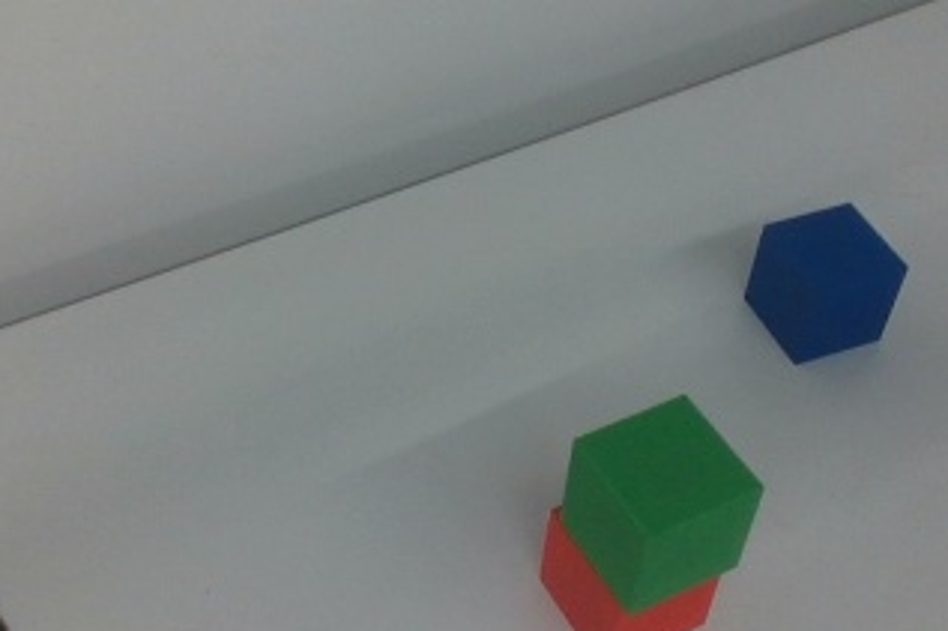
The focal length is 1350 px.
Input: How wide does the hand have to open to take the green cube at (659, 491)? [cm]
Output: 6.9
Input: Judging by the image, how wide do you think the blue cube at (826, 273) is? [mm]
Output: 74
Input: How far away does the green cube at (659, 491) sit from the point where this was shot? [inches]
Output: 18.5
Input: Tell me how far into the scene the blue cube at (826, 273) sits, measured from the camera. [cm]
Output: 62.8
